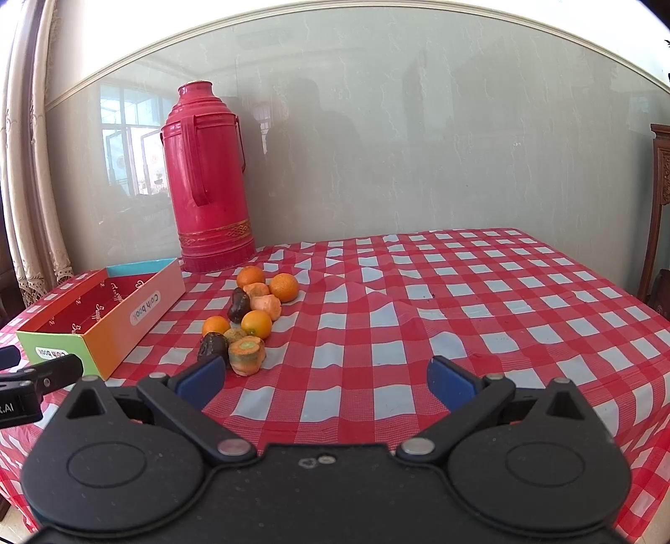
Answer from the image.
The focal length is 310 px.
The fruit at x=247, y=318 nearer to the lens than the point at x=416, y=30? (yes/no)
Yes.
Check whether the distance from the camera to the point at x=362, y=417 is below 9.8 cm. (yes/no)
No.
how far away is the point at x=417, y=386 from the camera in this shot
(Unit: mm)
About 229 mm.
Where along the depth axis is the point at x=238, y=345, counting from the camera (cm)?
About 27.1 cm.
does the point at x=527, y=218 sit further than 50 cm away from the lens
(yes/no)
Yes.
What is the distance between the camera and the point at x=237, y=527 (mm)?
About 35 mm.
